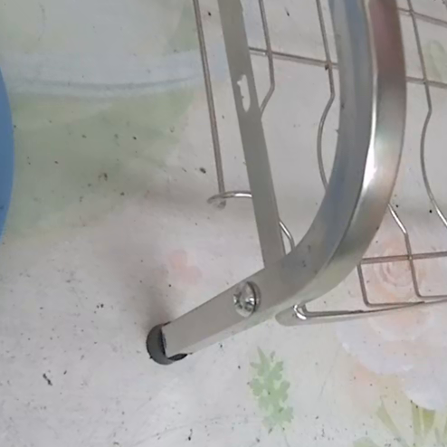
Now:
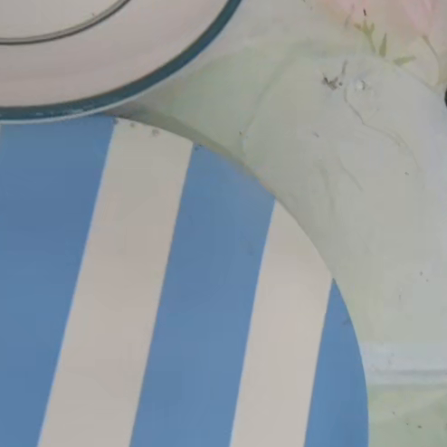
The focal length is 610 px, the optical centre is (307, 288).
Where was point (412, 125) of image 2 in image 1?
out of view
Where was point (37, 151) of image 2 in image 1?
out of view
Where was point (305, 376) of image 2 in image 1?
out of view
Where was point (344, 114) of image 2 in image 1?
out of view
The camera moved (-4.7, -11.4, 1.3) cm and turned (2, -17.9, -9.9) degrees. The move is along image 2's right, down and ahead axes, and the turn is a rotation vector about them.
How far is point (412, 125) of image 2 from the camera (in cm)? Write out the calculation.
Same point in image 1: out of view, so can't triangulate
Estimated depth ≈ 28.0 cm
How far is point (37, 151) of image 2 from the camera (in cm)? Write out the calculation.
Same point in image 1: out of view, so can't triangulate
Estimated depth ≈ 21.2 cm
